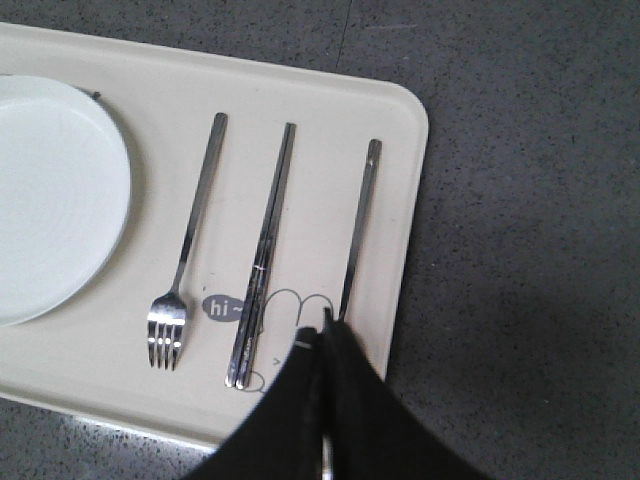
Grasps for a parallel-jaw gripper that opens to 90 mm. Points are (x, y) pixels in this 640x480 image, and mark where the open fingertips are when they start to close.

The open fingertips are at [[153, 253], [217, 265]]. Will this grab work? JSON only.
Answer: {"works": true}

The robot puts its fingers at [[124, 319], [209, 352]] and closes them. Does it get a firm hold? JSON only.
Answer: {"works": true}

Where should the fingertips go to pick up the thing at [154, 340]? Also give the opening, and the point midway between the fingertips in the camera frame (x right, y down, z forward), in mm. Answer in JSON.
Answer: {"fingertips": [[147, 297], [206, 309]], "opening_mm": 42, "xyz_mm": [-95, 51, 333]}

